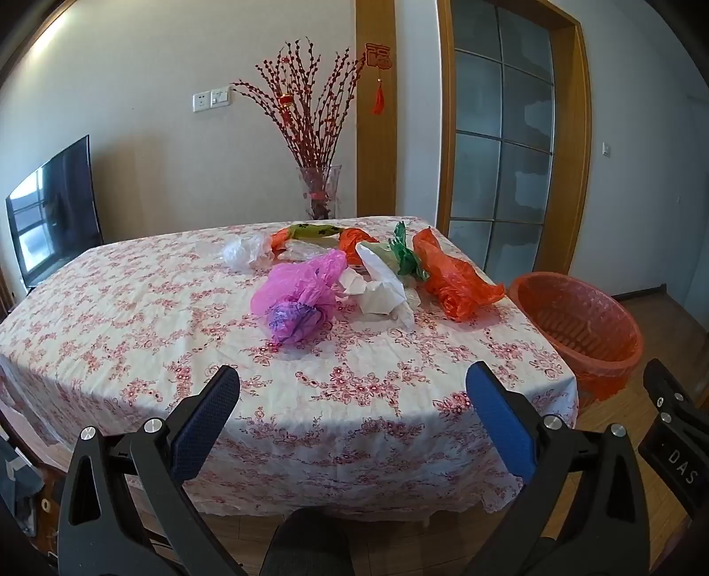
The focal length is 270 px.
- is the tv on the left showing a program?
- No, just reflections
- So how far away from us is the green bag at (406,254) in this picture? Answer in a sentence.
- The distance from the camera to the green bag at (406,254) is 32.8 cm.
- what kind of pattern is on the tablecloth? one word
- Floral
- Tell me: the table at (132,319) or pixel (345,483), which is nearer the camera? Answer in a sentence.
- Between the table at (132,319) and pixel (345,483), the one more in the foreground is pixel (345,483).
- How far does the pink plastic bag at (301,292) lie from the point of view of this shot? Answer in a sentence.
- Looking through the camera, the pink plastic bag at (301,292) is about 27.4 cm away.
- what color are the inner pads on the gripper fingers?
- The inner pads are blue.
